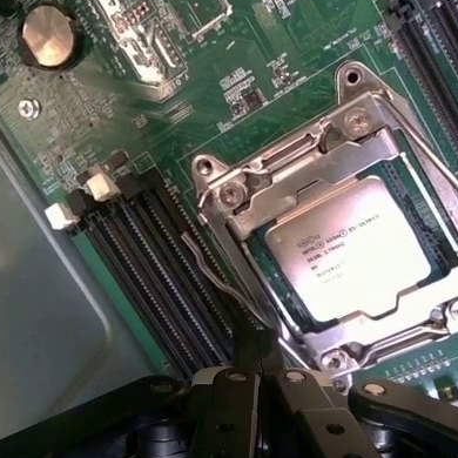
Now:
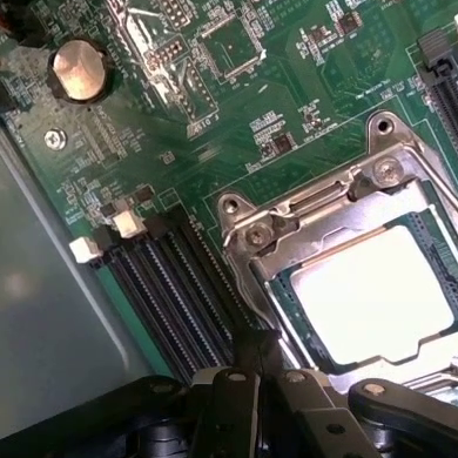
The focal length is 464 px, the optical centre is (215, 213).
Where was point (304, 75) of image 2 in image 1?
[271, 29]
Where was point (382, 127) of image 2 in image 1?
[351, 78]
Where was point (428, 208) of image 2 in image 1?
[399, 156]
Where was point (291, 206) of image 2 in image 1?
[263, 161]
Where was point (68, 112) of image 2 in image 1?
[40, 80]
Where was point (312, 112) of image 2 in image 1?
[281, 66]
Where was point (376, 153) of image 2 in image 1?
[345, 103]
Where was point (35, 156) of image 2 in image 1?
[10, 128]
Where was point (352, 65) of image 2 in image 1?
[318, 16]
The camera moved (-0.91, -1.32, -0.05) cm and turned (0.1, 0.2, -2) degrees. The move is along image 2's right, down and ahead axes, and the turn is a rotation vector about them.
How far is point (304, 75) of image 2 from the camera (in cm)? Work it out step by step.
In image 1: (271, 29)
Lens distortion: small
With the camera's turn undone = (271, 29) rotated by (-0.1, -0.2, 2) degrees = (276, 32)
Disparity in y = 32 − 75 = -43 px
Pixels from centre = 32 − 213 = -181 px
Depth = (focal length × move down − pixels from centre × move ahead) ÷ disparity = (464 × (-1.32) − (-181) × (-0.05)) ÷ (-43) = (-612.48 − 9.05) ÷ (-43) = -621.53 ÷ (-43) = 14.5 cm
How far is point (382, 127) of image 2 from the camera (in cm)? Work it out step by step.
In image 1: (351, 78)
Lens distortion: small
With the camera's turn undone = (351, 78) rotated by (-0.1, -0.2, 2) degrees = (354, 84)
Disparity in y = 84 − 127 = -43 px
Pixels from centre = 84 − 213 = -129 px
Depth = (focal length × move down − pixels from centre × move ahead) ÷ disparity = (464 × (-1.32) − (-129) × (-0.05)) ÷ (-43) = (-612.48 − 6.45) ÷ (-43) = -618.93 ÷ (-43) = 14.4 cm
